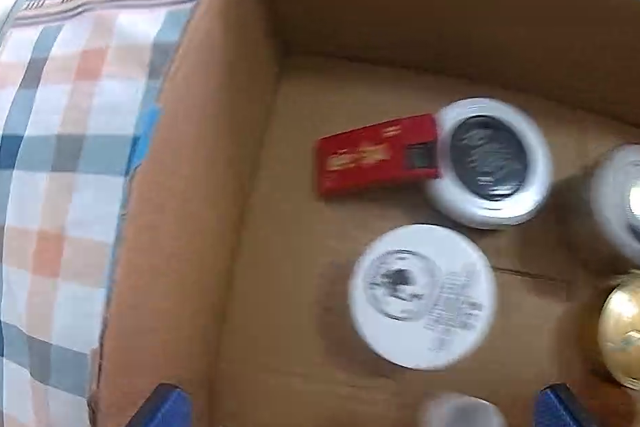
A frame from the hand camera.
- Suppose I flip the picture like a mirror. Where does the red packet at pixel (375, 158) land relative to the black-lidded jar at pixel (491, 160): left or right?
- right
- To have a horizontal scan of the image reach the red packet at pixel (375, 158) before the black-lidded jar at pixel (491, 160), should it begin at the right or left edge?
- left
